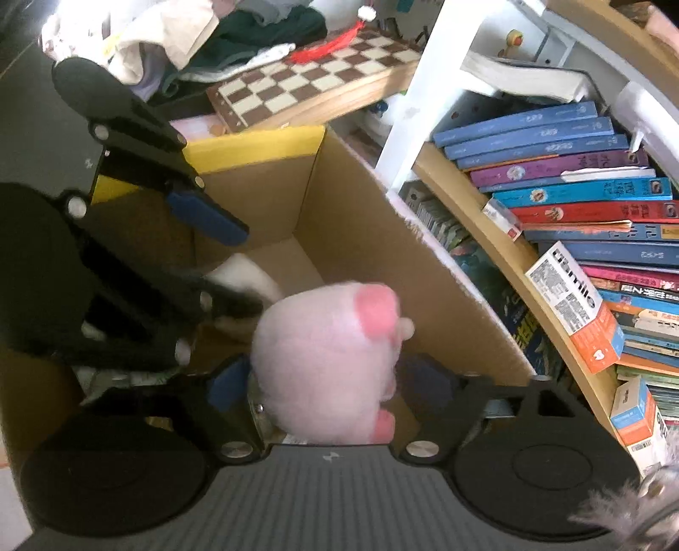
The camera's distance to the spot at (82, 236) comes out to 7.5 centimeters.
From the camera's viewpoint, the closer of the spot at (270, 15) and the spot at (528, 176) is the spot at (528, 176).
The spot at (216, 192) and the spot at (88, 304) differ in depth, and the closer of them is the spot at (88, 304).
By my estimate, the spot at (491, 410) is 6.8 centimeters from the camera.
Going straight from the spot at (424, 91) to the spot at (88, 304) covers 35.5 centimeters.
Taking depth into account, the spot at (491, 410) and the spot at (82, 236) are 12.5 centimeters apart.
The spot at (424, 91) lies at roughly 29.2 centimeters from the camera.
